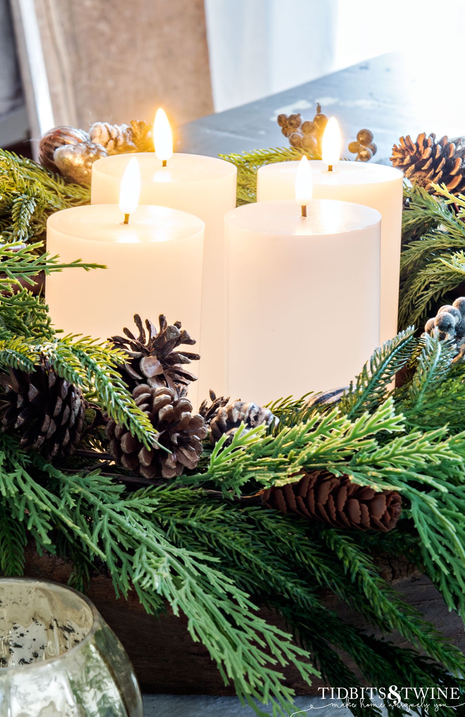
What's the minimum gripper opening that fits around the green cedar frond at (98, 379)?
Answer:
1.0 inches
Hey, how wide's the frosted pine cone at (168, 435)?
[A] 1.8 inches
[B] 3.7 inches
Answer:
A
What is the longest measurement of the pine cone at (336, 502)?
[A] 4.0 inches
[B] 2.5 inches
Answer:
B
